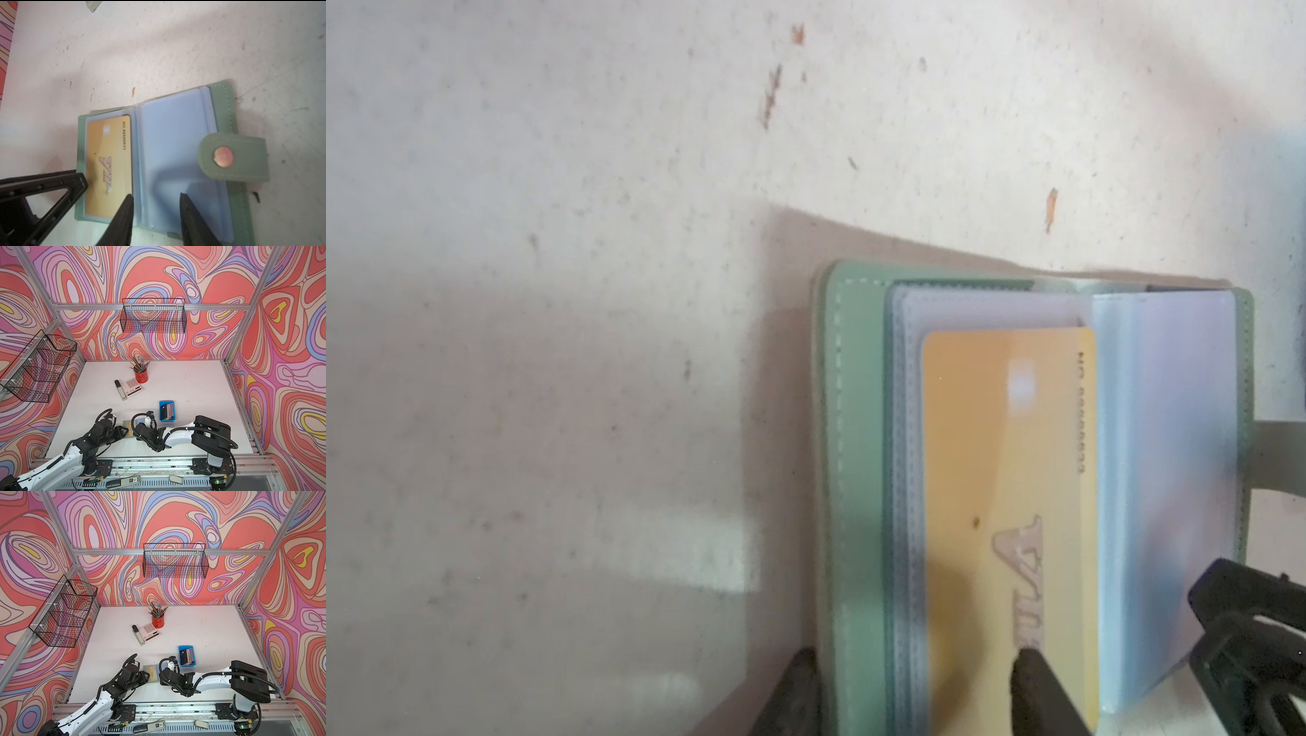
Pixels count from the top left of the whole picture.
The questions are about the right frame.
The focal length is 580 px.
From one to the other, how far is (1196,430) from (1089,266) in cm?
5.5

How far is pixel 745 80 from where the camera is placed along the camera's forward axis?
0.09 meters

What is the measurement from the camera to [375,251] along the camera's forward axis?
75 millimetres

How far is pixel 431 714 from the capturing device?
81 millimetres

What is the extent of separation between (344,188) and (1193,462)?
6.81 inches

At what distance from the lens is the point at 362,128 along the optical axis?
0.07m

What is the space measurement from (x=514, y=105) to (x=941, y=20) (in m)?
0.07

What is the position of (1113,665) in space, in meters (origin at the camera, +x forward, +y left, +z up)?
(0.130, -0.071, -0.067)

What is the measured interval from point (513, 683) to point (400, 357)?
4.1 cm

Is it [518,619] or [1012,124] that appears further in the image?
[1012,124]

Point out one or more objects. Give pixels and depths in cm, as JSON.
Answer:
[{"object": "gold credit card", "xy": [990, 492], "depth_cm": 10.2}]

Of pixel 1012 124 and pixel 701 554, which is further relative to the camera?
pixel 1012 124

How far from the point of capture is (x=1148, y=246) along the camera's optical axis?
14.0cm

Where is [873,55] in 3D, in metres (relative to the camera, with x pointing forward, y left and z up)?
(0.100, -0.011, 0.051)

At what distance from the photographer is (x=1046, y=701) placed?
3.01 inches

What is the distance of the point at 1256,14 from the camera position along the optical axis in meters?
0.17

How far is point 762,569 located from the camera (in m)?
0.10

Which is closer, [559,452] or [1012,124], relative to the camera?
[559,452]
